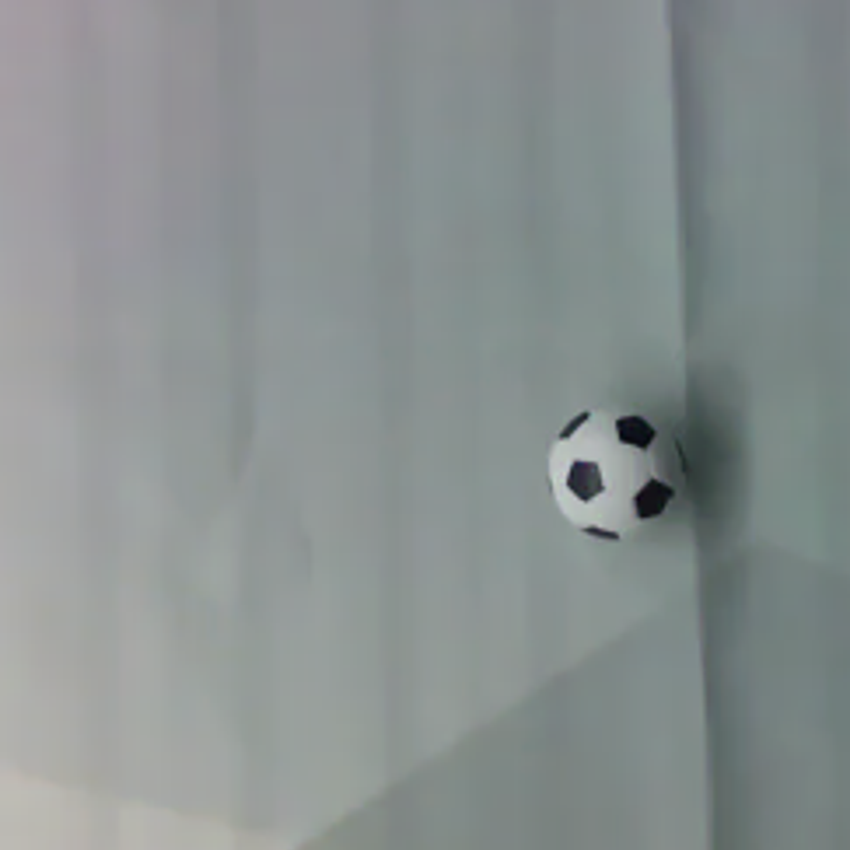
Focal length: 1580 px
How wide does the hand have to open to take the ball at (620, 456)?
Roughly 1.3 inches.
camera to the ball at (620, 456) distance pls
It's roughly 15.6 inches from the lens.
